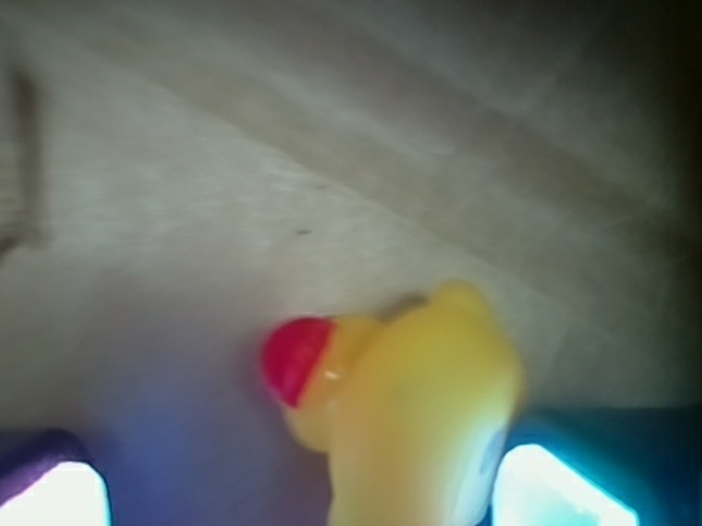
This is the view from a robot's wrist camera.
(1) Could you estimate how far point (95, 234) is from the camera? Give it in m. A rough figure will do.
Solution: 0.08 metres from the camera.
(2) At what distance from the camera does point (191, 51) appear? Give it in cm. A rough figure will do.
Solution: Roughly 8 centimetres.
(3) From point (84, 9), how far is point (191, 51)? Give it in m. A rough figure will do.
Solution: 0.02 metres
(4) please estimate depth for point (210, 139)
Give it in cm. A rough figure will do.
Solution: 8 centimetres or so.
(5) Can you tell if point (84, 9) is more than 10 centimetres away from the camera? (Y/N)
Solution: N
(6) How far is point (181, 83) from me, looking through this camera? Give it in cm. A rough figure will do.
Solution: 8 centimetres.
